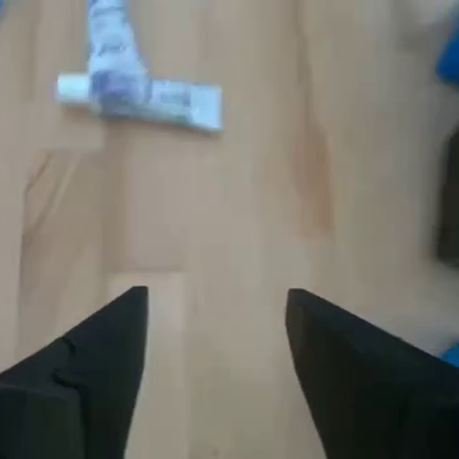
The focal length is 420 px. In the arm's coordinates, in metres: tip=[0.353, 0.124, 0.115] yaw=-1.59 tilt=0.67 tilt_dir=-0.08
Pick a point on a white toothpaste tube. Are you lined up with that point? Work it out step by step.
White toothpaste tube: pixel (180, 102)
Going straight down, the gripper lands at: (194, 333)
Error right in the picture ≈ -0.009 m
Error up in the picture ≈ 0.139 m
Picture right, in the arm's axes = (cos(yaw), sin(yaw)) = (cos(-1.59), sin(-1.59)) = (-0.019, -1.000)
Picture up, in the arm's axes = (-sin(yaw), cos(yaw)) = (1.000, -0.019)
Move = error right * picture right + error up * picture up = -0.009 * (-0.019, -1.000) + 0.139 * (1.000, -0.019) = (0.139, 0.006) m
New position = tip + move = (0.353, 0.124) + (0.139, 0.006) = (0.492, 0.130) m
Distance to move = sqrt(0.139^2 + 0.006^2) = 0.139 m
Lined up (within 0.02 m)? 0.139 >= 0.02, so no
